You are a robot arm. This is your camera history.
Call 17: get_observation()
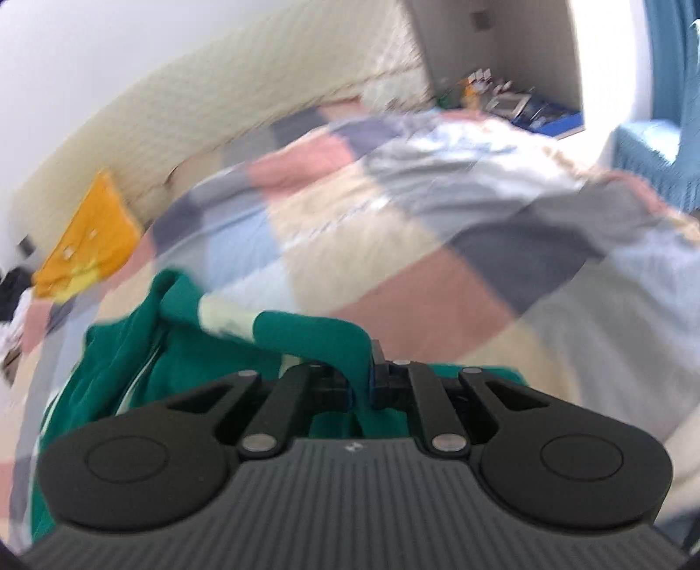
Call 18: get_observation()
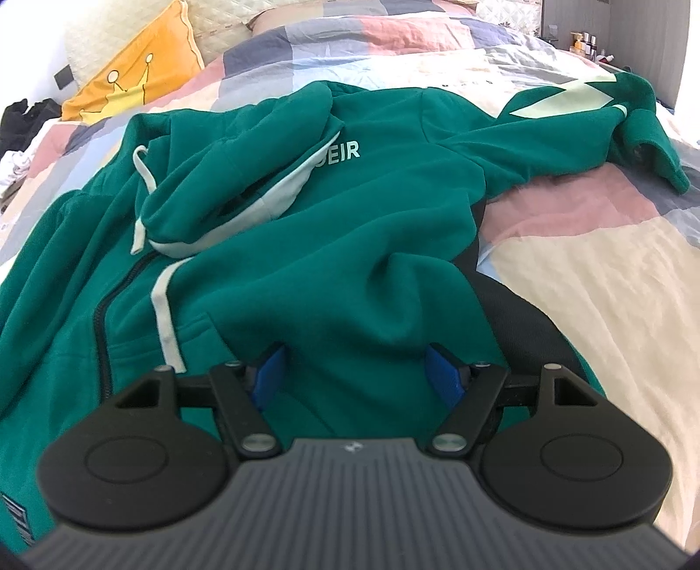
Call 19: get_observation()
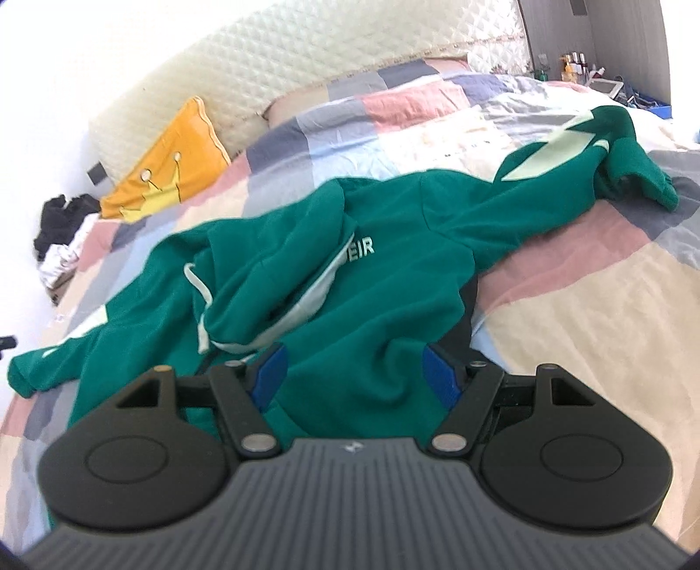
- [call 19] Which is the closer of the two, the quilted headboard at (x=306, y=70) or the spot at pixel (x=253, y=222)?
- The spot at pixel (x=253, y=222).
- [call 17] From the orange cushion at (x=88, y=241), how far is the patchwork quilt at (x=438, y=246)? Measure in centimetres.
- 111.6 cm.
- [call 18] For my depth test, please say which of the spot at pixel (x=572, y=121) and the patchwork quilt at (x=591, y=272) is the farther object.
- The spot at pixel (x=572, y=121).
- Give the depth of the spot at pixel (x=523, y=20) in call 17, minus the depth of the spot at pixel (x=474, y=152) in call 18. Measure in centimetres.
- 58.7 cm.
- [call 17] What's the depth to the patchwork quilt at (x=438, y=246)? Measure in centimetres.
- 47.6 cm.
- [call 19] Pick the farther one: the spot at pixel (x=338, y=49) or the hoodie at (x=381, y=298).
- The spot at pixel (x=338, y=49).
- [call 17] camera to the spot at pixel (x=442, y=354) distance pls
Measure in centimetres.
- 33.8 cm.
